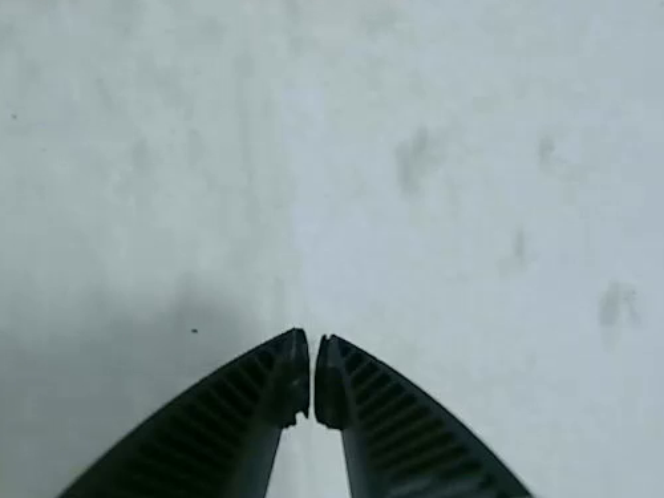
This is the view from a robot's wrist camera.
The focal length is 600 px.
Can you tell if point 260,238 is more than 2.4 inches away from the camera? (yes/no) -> Yes
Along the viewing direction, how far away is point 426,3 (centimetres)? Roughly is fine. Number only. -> 18
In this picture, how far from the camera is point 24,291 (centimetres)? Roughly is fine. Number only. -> 13
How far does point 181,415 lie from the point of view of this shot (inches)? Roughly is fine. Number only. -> 4
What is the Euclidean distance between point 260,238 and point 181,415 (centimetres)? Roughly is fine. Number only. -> 6
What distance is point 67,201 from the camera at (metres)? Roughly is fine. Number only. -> 0.14
